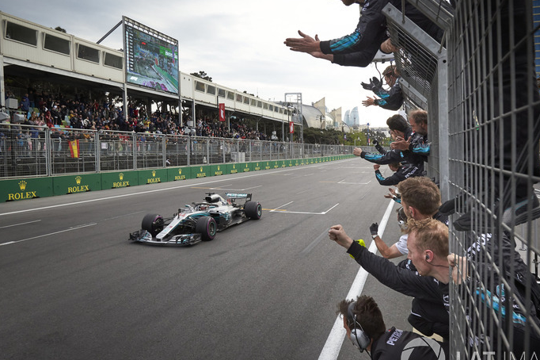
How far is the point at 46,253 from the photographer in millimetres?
6725

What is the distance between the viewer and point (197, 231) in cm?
760

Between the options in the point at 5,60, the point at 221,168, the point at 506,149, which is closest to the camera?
the point at 506,149

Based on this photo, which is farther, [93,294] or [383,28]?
[93,294]

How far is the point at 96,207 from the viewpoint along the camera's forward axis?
1200cm

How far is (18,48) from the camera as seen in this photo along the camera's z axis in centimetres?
2151

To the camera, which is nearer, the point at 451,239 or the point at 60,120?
the point at 451,239

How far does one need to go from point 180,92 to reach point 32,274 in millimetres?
32730

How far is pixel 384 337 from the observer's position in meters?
2.55

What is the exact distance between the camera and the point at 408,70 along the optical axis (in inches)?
177

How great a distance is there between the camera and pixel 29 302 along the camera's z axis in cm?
458

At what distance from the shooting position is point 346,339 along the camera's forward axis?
11.9ft

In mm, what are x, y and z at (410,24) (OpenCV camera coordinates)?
(936, -1034, 2618)

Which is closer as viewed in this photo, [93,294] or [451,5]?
[451,5]

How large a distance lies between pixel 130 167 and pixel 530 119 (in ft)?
63.4

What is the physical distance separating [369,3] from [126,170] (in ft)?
57.2

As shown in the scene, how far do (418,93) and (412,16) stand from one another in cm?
313

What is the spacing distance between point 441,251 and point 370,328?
0.71 meters

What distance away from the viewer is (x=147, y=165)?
1986cm

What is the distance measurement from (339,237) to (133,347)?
86.6 inches

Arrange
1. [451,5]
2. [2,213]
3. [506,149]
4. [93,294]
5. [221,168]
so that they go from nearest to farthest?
1. [506,149]
2. [451,5]
3. [93,294]
4. [2,213]
5. [221,168]

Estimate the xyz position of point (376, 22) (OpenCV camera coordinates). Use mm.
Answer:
(722, -1063, 2669)

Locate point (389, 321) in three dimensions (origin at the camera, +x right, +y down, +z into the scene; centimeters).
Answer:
(122, 145, 401)
